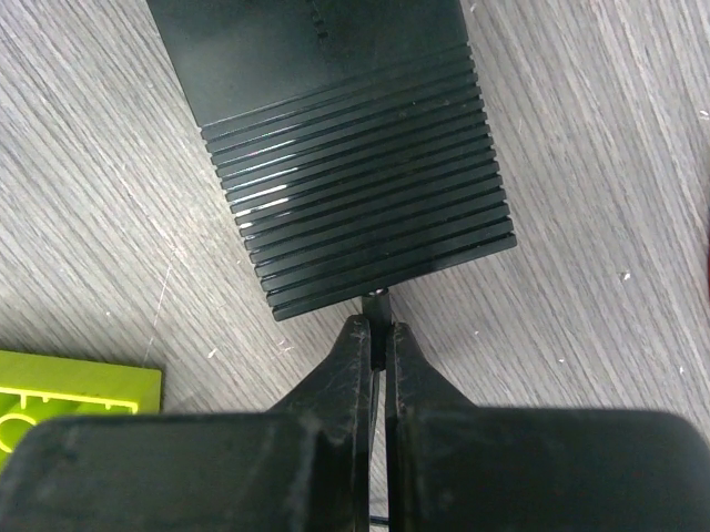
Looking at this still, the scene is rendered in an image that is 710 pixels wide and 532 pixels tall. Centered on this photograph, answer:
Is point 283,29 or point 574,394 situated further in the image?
point 574,394

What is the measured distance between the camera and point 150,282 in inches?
5.84

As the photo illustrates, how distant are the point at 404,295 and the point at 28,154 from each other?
0.113 m

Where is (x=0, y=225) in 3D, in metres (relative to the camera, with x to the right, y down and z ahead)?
(-0.100, -0.011, 0.143)

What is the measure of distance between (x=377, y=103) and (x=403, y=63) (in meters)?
0.010

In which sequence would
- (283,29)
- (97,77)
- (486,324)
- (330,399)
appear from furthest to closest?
(486,324)
(97,77)
(283,29)
(330,399)

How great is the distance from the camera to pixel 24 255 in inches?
5.73

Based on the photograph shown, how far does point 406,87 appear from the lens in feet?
0.356

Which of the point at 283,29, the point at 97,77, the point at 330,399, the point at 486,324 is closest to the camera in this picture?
the point at 330,399

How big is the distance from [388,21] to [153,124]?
7.1 cm

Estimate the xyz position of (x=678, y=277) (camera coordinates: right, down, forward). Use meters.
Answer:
(0.108, 0.004, 0.152)

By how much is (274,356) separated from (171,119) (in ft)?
0.251

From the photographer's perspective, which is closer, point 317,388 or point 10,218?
point 317,388

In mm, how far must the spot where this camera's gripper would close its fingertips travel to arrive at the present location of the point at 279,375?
38

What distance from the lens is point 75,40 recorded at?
129 mm

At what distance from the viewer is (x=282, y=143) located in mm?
112

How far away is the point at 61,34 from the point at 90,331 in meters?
0.084

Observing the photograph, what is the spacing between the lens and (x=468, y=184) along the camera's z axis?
116mm

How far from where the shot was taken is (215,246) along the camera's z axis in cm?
14.6

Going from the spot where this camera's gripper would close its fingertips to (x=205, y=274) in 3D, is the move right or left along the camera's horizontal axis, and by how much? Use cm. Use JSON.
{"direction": "left", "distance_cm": 5.3}

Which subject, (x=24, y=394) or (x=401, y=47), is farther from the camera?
(x=24, y=394)

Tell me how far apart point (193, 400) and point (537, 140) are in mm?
136

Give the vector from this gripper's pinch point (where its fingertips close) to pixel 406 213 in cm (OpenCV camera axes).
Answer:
(0.4, -3.3, -3.3)

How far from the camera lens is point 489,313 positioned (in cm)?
15.4

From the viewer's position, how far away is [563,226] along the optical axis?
0.146m

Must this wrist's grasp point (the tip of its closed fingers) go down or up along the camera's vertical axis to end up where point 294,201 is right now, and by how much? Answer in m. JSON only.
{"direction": "up", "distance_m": 0.035}

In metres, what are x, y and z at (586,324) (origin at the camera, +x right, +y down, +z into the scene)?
(0.078, 0.020, 0.156)
